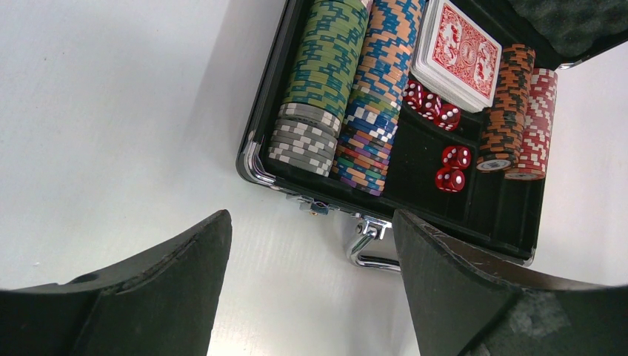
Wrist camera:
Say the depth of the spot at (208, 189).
19.4 centimeters.
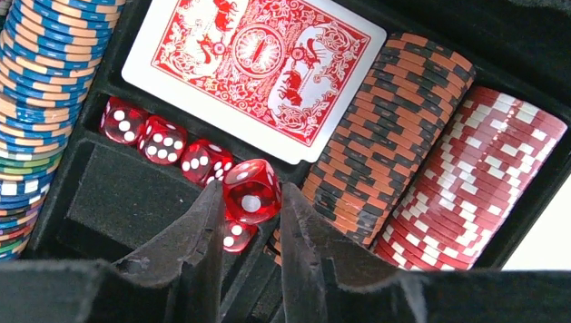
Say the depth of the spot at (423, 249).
16.9 centimeters.
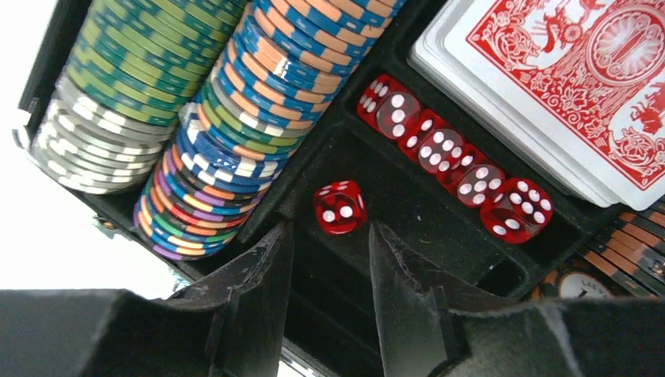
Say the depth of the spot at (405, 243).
15.1 centimeters.
